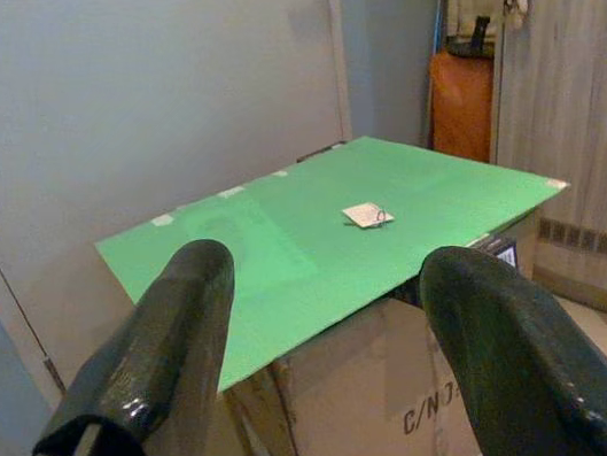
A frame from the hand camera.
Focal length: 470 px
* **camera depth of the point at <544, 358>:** 6.3 cm
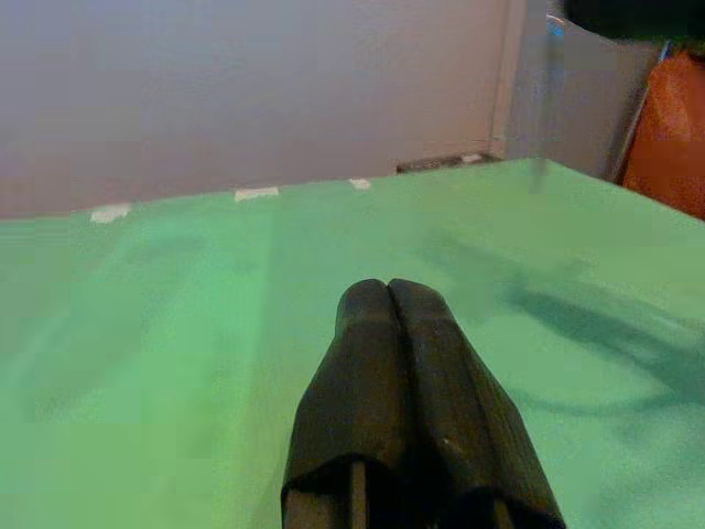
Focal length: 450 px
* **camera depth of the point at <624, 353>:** 25.2 cm
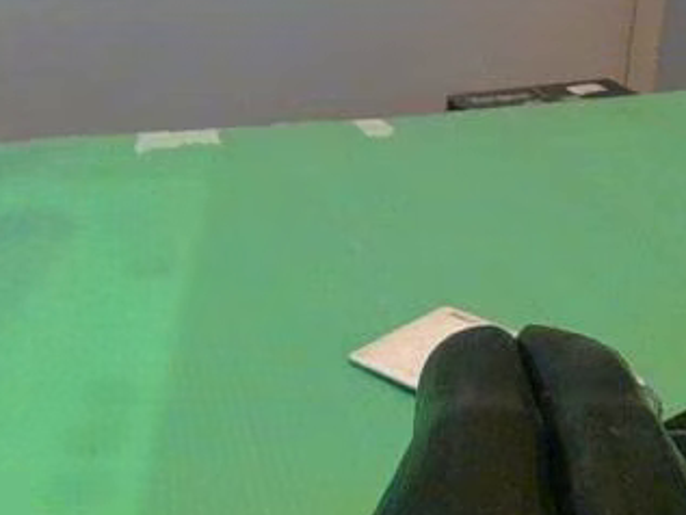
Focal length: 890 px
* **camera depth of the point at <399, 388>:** 28.6 cm
